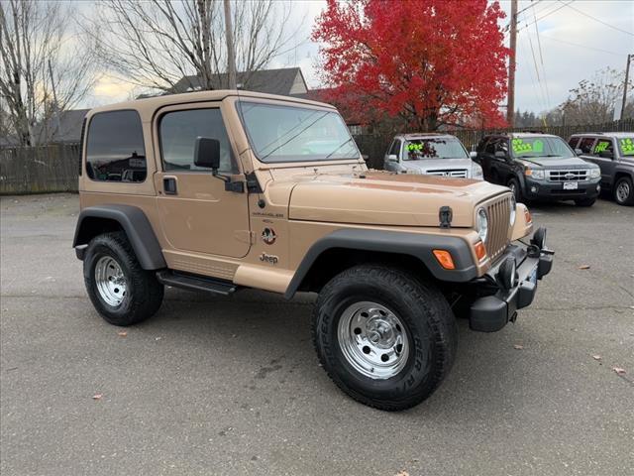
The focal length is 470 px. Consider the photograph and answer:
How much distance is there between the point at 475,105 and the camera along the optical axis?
504 inches

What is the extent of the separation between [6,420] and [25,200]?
49.5 feet

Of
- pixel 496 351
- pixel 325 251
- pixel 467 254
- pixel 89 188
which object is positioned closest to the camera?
pixel 467 254

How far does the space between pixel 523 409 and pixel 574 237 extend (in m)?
5.83

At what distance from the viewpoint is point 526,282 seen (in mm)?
3230

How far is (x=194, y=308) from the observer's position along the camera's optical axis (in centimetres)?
510

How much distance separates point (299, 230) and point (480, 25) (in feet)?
36.7

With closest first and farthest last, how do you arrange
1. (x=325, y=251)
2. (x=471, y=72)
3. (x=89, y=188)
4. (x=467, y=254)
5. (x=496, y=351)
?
(x=467, y=254)
(x=325, y=251)
(x=496, y=351)
(x=89, y=188)
(x=471, y=72)

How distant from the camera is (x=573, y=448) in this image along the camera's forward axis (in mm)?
2652

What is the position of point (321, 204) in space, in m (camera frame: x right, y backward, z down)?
(0.03, -3.20, -0.23)

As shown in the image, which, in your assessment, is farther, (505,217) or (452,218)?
(505,217)

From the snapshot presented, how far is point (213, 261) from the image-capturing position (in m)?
3.86

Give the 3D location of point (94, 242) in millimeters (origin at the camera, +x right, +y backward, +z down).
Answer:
(-2197, -4637, 44)

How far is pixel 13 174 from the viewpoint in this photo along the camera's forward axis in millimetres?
16750

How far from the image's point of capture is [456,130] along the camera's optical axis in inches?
673

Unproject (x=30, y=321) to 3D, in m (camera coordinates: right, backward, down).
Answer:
(-2.97, -4.86, 0.87)

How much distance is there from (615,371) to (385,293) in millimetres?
1994

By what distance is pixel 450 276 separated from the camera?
2.68m

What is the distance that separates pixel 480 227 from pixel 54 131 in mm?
21481

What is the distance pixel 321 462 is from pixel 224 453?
0.57 meters

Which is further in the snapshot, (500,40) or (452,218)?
(500,40)

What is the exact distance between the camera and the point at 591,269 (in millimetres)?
6047

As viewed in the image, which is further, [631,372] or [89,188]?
[89,188]
